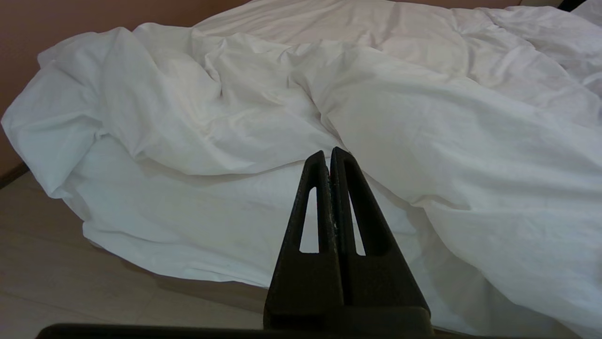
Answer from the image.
Tell me the distance from the viewpoint to point x=440, y=117. Tell me briefly.
In this image, the depth of point x=440, y=117 is roughly 43.5 centimetres.
Can you tell how far the rumpled duvet at x=423, y=123 is from the camera? Tell me briefly.
The range from the camera to the rumpled duvet at x=423, y=123 is 43.8 centimetres.
Estimate the distance that separates the rumpled duvet at x=423, y=123 and point x=579, y=245. Tell me briefly.
From the rumpled duvet at x=423, y=123 to point x=579, y=245 it is 25.1 centimetres.
Depth reading at point x=68, y=131? Tell me briefly.
The depth of point x=68, y=131 is 57.8 centimetres.
Point x=226, y=314 is how far from point x=440, y=117? Tell me briefly.
The straight-line distance between point x=440, y=117 and point x=226, y=314 is 80.1 centimetres.
What's the depth of point x=511, y=67 in this frame? Tell me briefly.
The depth of point x=511, y=67 is 93.9 centimetres.
Give me the range from the camera to point x=226, y=314. Tell me briefly.
The z-distance from the camera to point x=226, y=314 is 90.3 centimetres.
